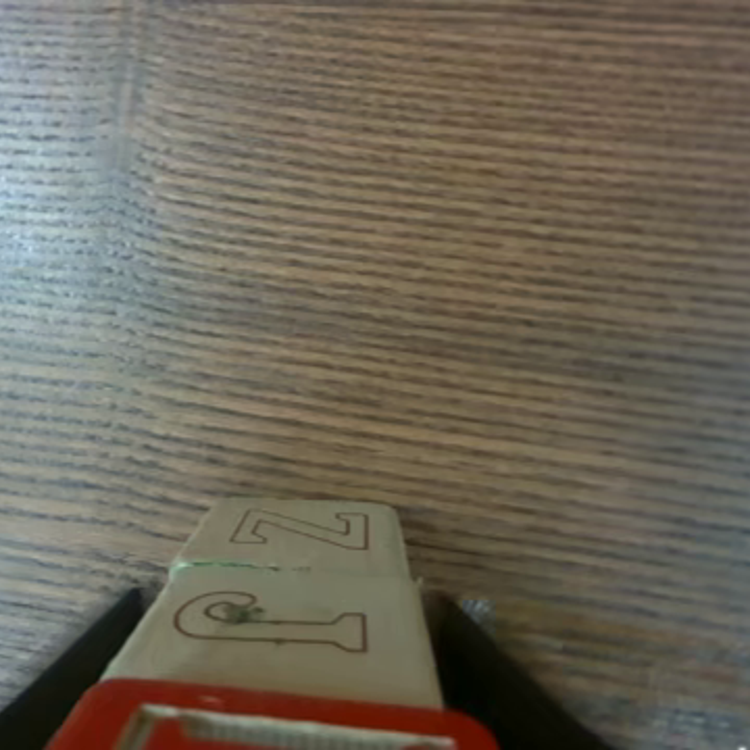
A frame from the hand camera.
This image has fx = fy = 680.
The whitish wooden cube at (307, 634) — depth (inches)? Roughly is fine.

3 in

